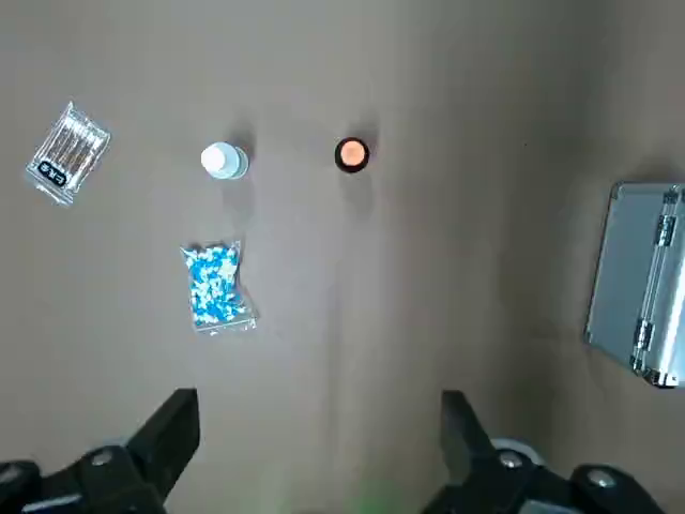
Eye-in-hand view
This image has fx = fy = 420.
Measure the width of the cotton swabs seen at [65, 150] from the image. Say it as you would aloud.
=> eight centimetres
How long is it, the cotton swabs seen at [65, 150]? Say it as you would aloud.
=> thirteen centimetres
